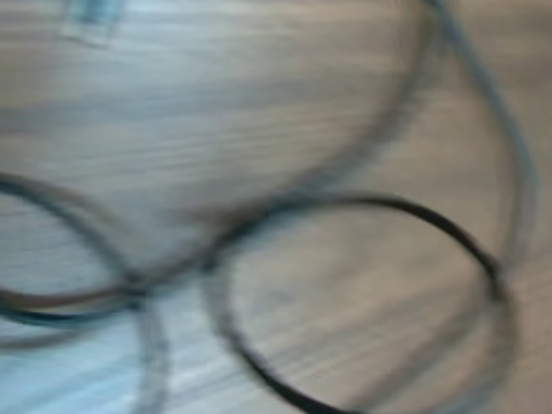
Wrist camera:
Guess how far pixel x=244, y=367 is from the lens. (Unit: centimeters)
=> 27.1 cm
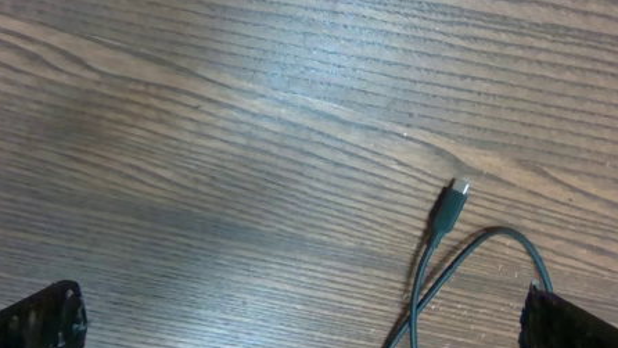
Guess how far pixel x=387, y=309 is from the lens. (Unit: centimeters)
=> 26.5 cm
